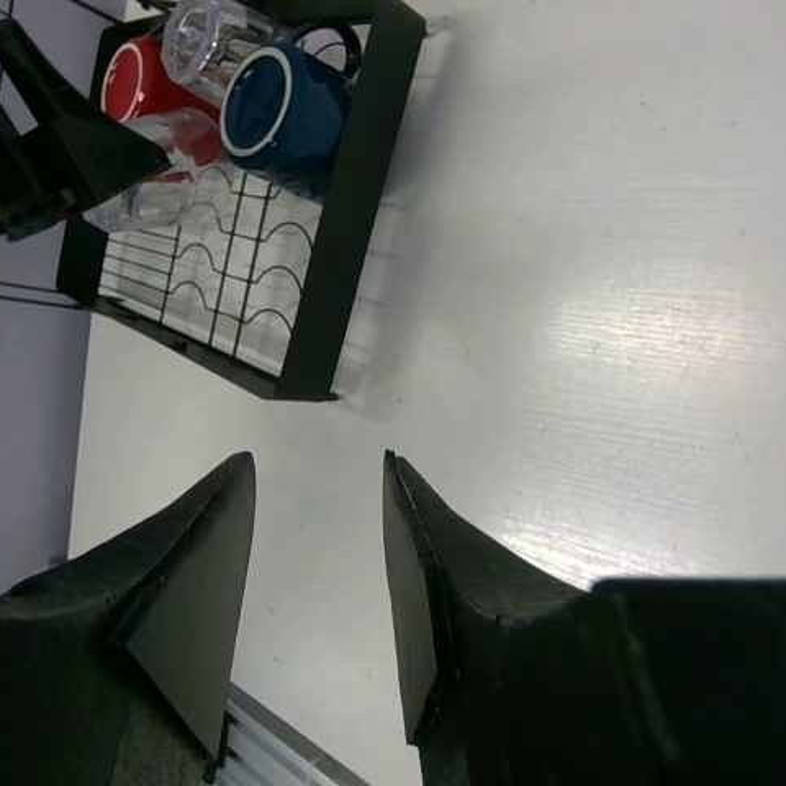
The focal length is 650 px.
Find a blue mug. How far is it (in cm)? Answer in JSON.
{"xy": [287, 102], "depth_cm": 38.7}
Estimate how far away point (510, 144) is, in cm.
40.8
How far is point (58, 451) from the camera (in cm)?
83.4
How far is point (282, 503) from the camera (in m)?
0.54
